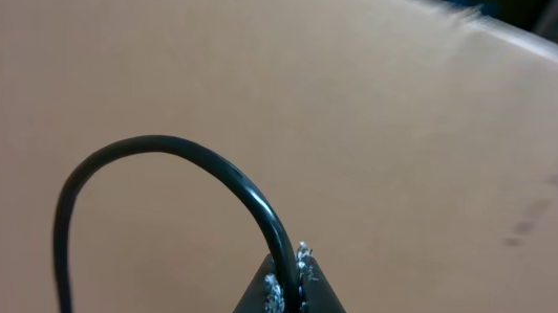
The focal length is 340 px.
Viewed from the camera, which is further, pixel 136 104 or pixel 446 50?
pixel 136 104

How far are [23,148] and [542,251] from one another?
2.440 feet

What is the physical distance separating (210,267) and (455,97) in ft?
1.382

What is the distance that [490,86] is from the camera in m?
0.383

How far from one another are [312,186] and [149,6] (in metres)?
0.307

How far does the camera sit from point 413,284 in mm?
479

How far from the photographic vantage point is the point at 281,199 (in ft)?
1.536

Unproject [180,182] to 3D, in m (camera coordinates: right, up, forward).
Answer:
(-0.140, -0.037, 0.496)

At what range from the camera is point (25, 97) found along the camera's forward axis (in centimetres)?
49.0

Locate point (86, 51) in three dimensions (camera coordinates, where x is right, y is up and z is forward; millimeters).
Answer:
(-253, 138, 458)

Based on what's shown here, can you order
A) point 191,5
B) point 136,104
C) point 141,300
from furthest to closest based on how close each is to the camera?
point 141,300 > point 136,104 > point 191,5

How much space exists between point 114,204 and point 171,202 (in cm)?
9.0

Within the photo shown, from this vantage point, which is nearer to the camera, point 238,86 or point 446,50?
point 446,50

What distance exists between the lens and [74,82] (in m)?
0.472

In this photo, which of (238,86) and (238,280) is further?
(238,280)

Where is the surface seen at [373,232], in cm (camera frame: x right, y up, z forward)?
(13.0, -10.5, 46.3)

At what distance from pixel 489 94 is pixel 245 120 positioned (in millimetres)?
297

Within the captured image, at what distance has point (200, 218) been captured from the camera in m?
0.509

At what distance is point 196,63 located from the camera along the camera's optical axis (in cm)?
43.5

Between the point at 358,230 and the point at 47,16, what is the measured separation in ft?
1.639

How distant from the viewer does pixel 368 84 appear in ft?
1.320

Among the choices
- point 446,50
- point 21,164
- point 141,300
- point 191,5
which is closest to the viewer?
point 446,50

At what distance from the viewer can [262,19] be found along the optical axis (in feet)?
1.327
